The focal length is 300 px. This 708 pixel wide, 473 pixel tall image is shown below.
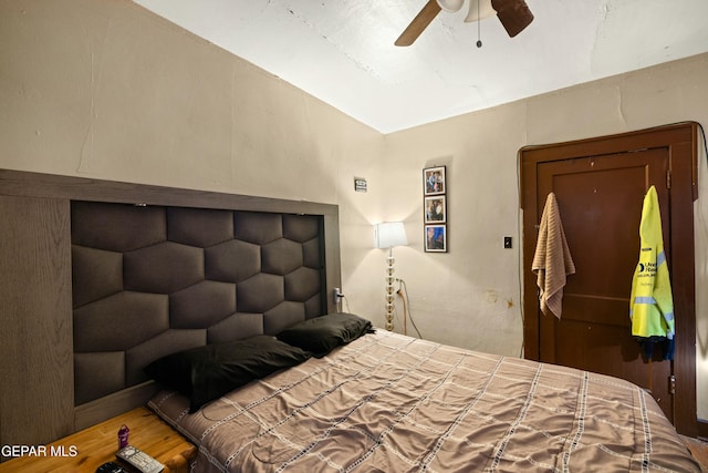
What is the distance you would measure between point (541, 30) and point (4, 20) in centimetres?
253

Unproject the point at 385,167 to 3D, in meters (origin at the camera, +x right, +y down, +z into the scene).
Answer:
(0.36, -0.78, 3.46)

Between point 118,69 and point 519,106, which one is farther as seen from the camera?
point 519,106

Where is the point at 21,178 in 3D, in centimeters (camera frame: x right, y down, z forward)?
(-129, -22, 118)

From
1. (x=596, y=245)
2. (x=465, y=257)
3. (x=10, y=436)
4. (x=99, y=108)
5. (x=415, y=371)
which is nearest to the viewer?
(x=10, y=436)

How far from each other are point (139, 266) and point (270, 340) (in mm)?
821

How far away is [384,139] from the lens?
3484mm

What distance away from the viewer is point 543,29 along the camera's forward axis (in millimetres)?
1760

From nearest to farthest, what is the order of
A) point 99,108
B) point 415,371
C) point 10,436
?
1. point 10,436
2. point 99,108
3. point 415,371

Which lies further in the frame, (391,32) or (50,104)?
(391,32)

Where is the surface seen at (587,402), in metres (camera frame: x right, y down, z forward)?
(1.06, 0.75, 1.38)

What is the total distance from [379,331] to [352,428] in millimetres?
1247

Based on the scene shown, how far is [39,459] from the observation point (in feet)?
3.76

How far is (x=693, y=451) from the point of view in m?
1.94

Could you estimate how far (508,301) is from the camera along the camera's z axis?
273 cm

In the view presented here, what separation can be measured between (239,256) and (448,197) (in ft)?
6.77

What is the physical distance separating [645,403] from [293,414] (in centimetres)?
157

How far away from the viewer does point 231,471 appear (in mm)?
1068

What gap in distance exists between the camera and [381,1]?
1535 millimetres

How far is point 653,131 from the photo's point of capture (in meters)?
2.16

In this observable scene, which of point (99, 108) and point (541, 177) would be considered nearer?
point (99, 108)

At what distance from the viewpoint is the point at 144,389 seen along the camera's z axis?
152 centimetres

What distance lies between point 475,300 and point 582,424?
5.57 ft
